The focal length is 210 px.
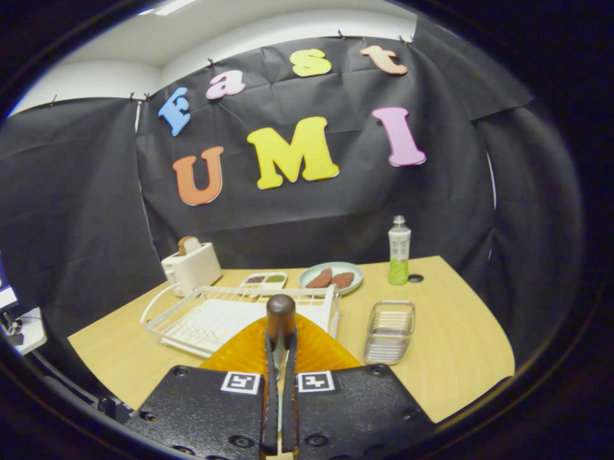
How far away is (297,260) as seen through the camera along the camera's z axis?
908 mm

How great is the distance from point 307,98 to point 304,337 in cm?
98.9

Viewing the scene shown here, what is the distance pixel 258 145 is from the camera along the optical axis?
83.0 centimetres

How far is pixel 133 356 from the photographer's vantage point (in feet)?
0.79

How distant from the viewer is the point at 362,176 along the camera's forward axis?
2.579ft

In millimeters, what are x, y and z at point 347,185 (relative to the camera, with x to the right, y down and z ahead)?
(167, -205, 806)

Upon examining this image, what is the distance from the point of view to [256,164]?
849 mm

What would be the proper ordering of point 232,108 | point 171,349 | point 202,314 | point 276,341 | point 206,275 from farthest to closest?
point 232,108 > point 206,275 > point 202,314 > point 171,349 > point 276,341

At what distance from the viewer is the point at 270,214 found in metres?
0.89

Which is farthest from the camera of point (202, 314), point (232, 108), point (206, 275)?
point (232, 108)

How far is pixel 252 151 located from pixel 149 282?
1.04 m

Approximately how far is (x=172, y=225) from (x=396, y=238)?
1081 mm

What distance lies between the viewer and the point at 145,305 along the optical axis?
20.23 inches

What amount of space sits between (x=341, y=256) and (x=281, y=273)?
0.27m

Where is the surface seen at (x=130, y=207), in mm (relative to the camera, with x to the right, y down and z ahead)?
(-1020, -161, 866)

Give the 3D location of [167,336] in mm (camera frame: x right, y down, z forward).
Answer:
(-265, 241, 279)

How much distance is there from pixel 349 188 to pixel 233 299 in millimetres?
635

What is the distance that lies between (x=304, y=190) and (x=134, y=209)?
39.45 inches

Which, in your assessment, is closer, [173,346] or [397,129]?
[173,346]

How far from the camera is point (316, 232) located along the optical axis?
0.87 m

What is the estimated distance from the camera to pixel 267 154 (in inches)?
32.89

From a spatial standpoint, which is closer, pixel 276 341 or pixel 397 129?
pixel 276 341

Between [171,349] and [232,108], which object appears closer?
[171,349]
